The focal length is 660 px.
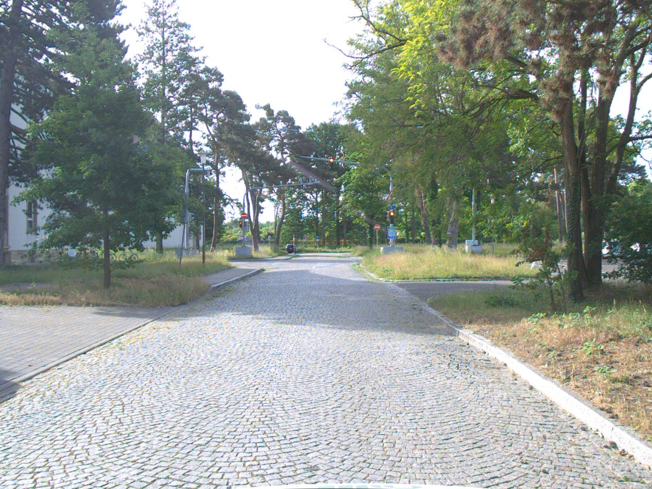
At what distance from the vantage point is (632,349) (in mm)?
7628

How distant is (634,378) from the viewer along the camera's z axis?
632 centimetres

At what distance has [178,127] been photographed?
61.9 metres

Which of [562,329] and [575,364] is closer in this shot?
[575,364]

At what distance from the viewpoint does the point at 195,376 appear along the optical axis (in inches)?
305

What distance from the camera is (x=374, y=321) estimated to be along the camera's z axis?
42.1 feet

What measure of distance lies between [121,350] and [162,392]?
3376mm

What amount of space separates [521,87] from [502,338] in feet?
28.5

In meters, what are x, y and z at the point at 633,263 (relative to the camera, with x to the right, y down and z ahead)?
(6.47, 0.37, 13.78)

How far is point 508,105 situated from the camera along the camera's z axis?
16.1 metres

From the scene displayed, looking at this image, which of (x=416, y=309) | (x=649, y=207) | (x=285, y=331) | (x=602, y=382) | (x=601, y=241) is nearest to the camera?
(x=602, y=382)

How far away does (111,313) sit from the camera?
50.9 ft

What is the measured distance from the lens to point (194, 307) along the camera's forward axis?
1718 centimetres

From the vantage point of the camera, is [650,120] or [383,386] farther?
[650,120]

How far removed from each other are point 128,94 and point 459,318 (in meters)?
11.7

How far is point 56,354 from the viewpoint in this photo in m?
9.94

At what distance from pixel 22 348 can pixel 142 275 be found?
582 inches

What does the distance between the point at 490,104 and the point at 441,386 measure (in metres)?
10.9

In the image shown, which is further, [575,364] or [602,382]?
[575,364]

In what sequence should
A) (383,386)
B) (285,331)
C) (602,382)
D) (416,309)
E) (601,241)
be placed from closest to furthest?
(602,382), (383,386), (285,331), (601,241), (416,309)

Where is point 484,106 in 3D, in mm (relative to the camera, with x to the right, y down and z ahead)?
(3994, -3298, 16493)

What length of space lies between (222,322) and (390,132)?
590 cm

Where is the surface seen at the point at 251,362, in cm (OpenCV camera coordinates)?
(-97, 145, 856)
